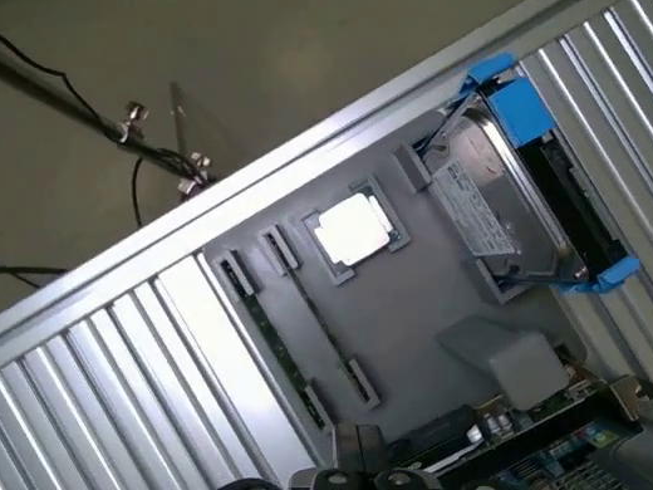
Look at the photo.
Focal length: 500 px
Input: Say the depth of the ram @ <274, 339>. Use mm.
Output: approximately 343 millimetres
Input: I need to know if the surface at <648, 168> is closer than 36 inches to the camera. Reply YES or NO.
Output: YES
